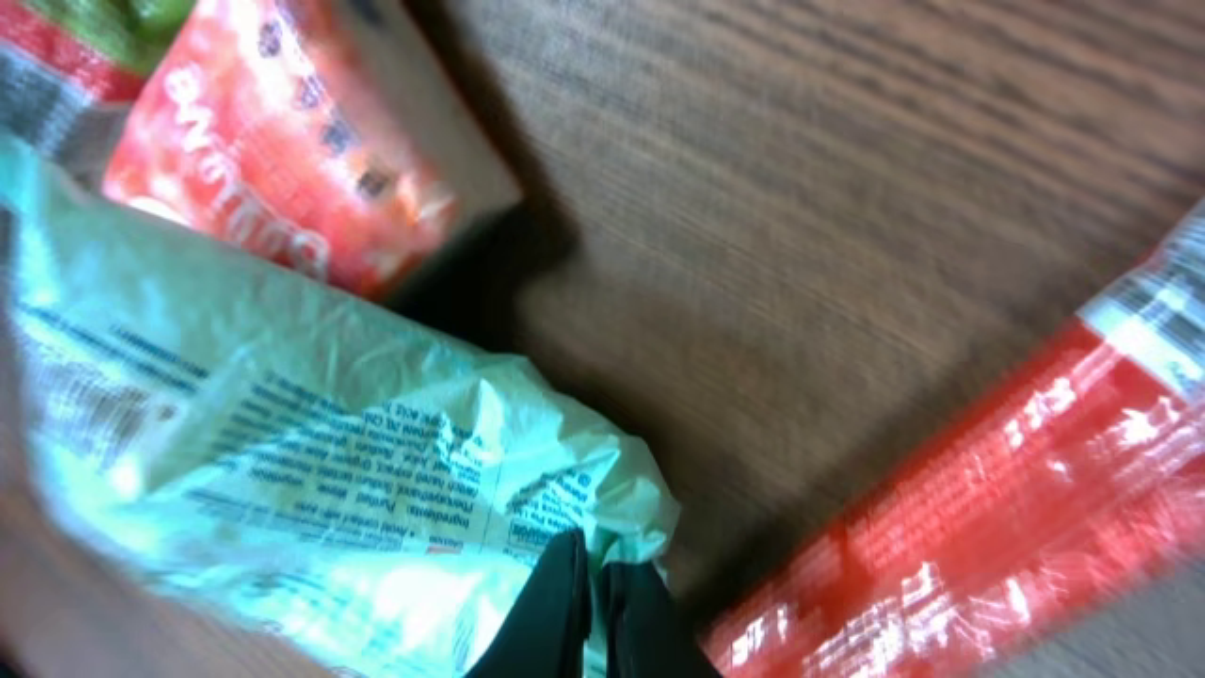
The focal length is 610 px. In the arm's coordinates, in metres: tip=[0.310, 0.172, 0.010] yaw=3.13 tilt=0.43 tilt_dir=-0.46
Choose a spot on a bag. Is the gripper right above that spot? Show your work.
Bag: pixel (328, 469)
Where the gripper would land: (644, 492)
Error right in the image: about -0.035 m
Error up in the image: about 0.017 m
Image right, in the arm's axes = (cos(yaw), sin(yaw)) = (cos(3.13), sin(3.13)) = (-1.000, 0.012)
Image up, in the arm's axes = (-sin(yaw), cos(yaw)) = (-0.012, -1.000)
Move = error right * image right + error up * image up = -0.035 * (-1.000, 0.012) + 0.017 * (-0.012, -1.000) = (0.035, -0.017) m
Goal = tip + move = (0.310, 0.172) + (0.035, -0.017) = (0.345, 0.155) m
Length of the move = sqrt(0.035^2 + (-0.017)^2) = 0.039 m
Lined up (within 0.02 m)? 0.039 >= 0.02, so no
